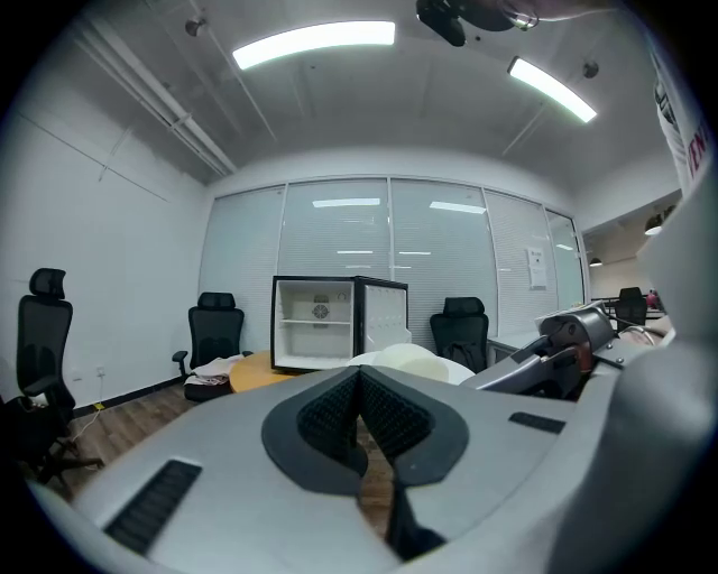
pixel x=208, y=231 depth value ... 1.62 m
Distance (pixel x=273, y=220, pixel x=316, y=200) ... 0.50 m
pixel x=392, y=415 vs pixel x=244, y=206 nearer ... Pixel x=392, y=415
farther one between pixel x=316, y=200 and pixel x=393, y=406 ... Pixel x=316, y=200
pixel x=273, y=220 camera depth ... 1.58 m
